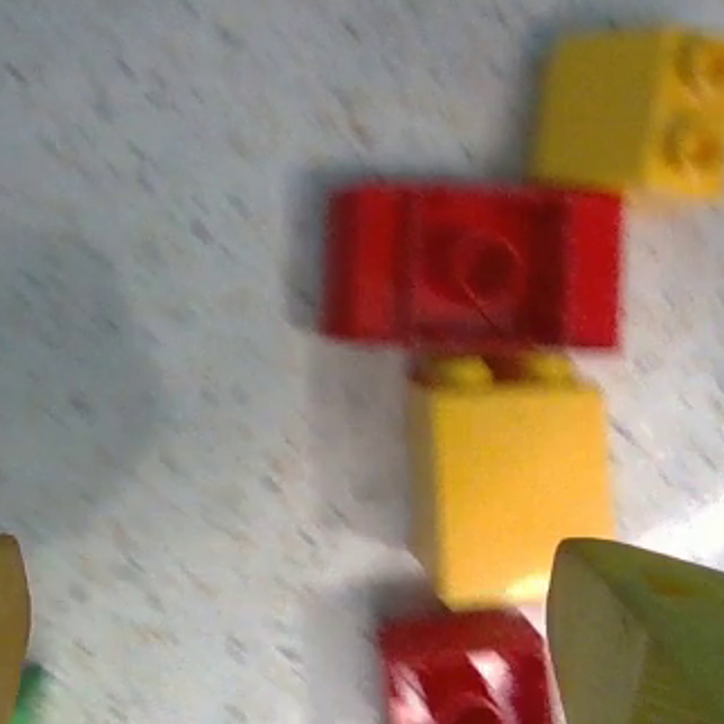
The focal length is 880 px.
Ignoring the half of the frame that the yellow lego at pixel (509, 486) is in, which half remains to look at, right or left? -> left
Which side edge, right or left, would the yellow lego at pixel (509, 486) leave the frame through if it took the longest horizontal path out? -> left
